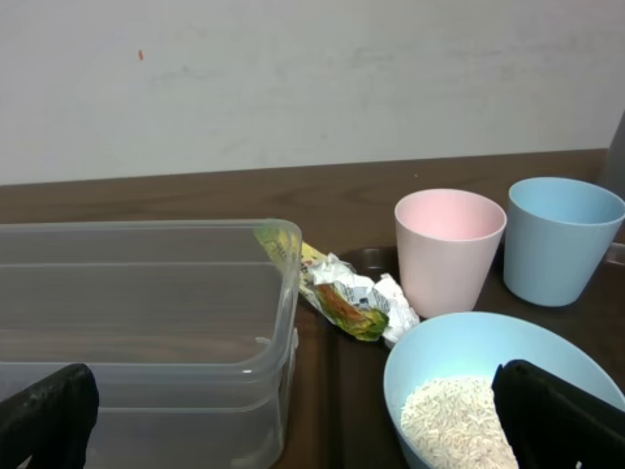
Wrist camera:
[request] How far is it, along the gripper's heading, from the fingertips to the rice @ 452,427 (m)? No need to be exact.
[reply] approximately 0.10m
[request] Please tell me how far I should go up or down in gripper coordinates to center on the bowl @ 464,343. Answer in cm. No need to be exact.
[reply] down: 11cm
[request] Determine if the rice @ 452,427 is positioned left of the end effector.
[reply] no
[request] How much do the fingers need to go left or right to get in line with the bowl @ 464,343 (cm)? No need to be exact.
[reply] right: 11cm
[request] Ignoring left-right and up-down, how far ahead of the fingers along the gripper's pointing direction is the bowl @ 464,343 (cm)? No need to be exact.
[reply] approximately 14cm
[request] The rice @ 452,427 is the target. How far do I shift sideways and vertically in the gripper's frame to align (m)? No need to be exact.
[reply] right: 0.09m, down: 0.13m
